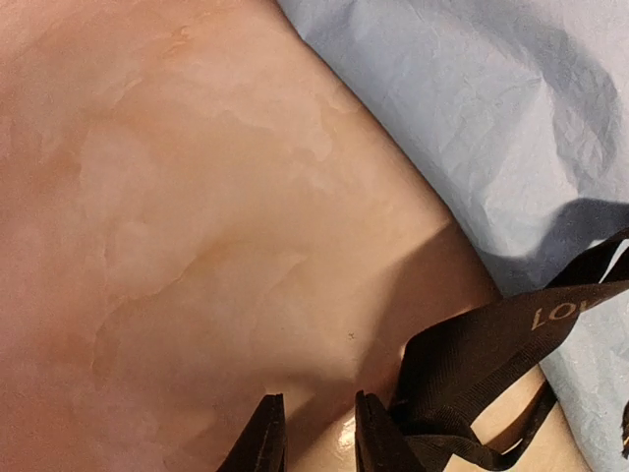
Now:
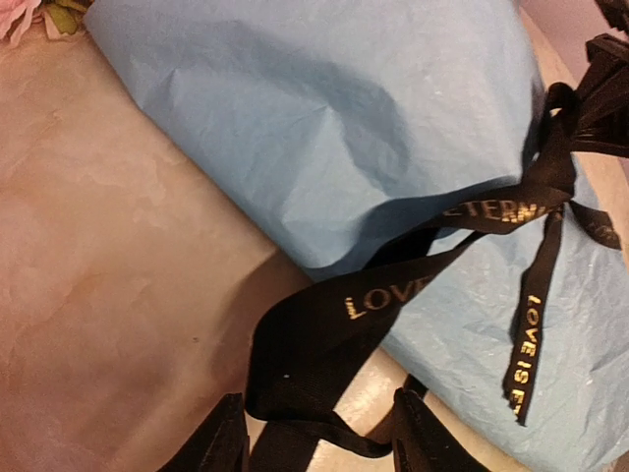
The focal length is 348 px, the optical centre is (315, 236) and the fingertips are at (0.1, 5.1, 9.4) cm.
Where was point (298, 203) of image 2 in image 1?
[501, 187]
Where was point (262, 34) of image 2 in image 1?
out of view
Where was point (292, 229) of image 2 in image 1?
[492, 218]
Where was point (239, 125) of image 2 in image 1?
[441, 79]
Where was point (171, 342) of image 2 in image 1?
[322, 337]
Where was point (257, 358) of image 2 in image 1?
[418, 365]
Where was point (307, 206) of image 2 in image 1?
[508, 192]
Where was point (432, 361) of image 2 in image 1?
[584, 383]
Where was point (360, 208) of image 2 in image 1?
[553, 204]
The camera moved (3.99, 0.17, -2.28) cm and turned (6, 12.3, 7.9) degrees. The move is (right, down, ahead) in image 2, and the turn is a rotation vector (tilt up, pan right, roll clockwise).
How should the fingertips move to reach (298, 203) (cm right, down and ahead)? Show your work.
In image 1: (501, 187)
Lens distortion: too large to triangulate
Estimated depth ≈ 12.8 cm
Right of the camera = (x − centre x) × depth / focal length = (298 − 315) × 12.8 / 348 = -0.6 cm
Down from the camera = (y − centre y) × depth / focal length = (203 − 236) × 12.8 / 348 = -1.2 cm
Offset = (right, down, depth) − fingertips = (-0.6, -1.2, 12.8) − (0.1, 5.1, 9.4) = (-0.7, -6.3, 3.4) cm
Between the fingers? no
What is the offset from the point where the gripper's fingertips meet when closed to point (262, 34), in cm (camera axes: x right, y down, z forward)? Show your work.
In image 1: out of view, so can't triangulate
Estimated depth ≈ 10.9 cm
Right of the camera ≈ -1.9 cm
Down from the camera ≈ -7.2 cm
Offset = (right, down, depth) − fingertips = (-1.9, -7.2, 10.9) − (0.1, 5.1, 9.4) = (-2.0, -12.3, 1.5) cm
Between the fingers? no
